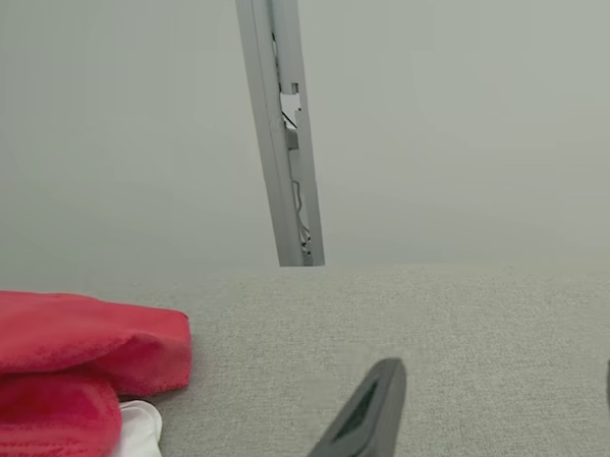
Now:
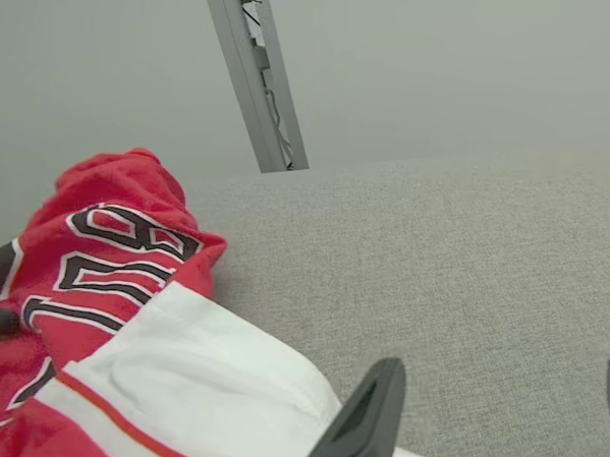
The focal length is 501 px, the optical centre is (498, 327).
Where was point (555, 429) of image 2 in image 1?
out of view
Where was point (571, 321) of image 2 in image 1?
[560, 448]
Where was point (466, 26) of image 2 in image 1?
[483, 144]
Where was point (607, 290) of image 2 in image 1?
[595, 418]
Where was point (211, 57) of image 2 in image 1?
[247, 150]
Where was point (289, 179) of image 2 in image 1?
[307, 276]
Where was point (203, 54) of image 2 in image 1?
[240, 146]
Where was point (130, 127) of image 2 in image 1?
[161, 203]
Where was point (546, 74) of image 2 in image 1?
[552, 190]
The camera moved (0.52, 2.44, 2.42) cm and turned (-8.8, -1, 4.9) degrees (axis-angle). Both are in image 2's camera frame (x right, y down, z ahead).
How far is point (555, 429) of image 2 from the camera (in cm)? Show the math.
In image 1: out of view, so can't triangulate
Estimated depth ~ 21.4 cm
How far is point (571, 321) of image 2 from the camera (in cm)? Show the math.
In image 1: (560, 448)
Lens distortion: small
Corrected for the turn = (560, 448) rotated by (8.8, 1, -4.9) degrees = (574, 363)
Disparity in y = 363 - 321 = 42 px
Pixels from centre = 363 - 327 = 36 px
Depth = (focal length * move down - pixels from centre * move ahead) / disparity = (501 * 2.44 - 36 * 2.42) / 42 = (1222.44 - 87.12) / 42 = 1135.32 / 42 = 27.0 cm
